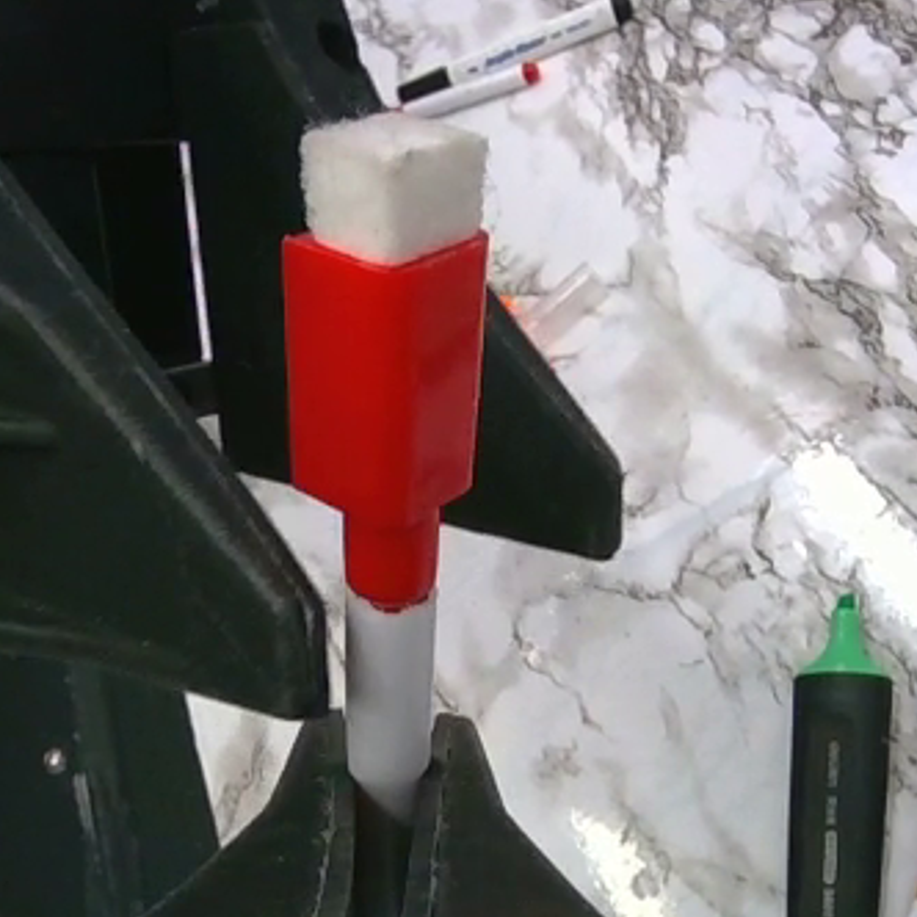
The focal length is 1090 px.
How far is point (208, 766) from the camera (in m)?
0.45
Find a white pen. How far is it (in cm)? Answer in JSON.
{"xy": [614, 12], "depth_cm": 48.0}
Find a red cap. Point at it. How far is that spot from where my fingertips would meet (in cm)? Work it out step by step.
Where the fingertips would meet: at (402, 743), depth ≈ 14.9 cm
Red cap: at (379, 338), depth ≈ 8.6 cm
Forward = object depth - fingertip depth = 8.6 - 14.9 = -6.3 cm
Right of the fingertips ≈ 0.1 cm
Down from the fingertips ≈ -4.0 cm
Straight-line distance = √(forward² + right² + down²) = √((-6.3)² + 0.1² + (-4.0)²) = 7.5 cm
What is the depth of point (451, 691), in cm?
39.8
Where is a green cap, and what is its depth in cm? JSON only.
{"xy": [846, 655], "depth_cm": 31.2}
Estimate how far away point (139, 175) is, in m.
0.17
